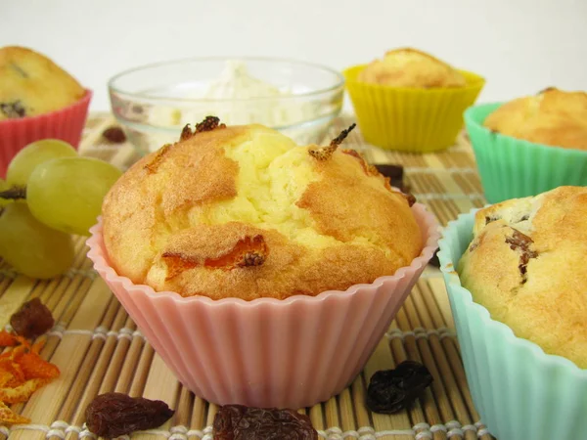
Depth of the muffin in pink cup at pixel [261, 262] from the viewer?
Roughly 0.183 m
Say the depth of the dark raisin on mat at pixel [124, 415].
Roughly 0.188 m
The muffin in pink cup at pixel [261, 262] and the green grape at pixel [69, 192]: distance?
Roughly 0.067 m
